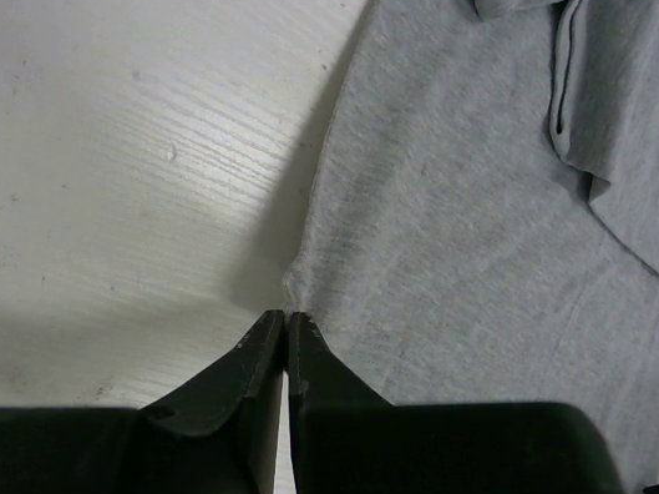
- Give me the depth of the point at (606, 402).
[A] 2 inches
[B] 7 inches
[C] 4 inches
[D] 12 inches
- [D] 12 inches
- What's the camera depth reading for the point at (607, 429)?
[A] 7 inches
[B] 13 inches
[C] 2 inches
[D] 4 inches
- [B] 13 inches
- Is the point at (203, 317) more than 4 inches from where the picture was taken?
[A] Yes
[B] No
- [A] Yes
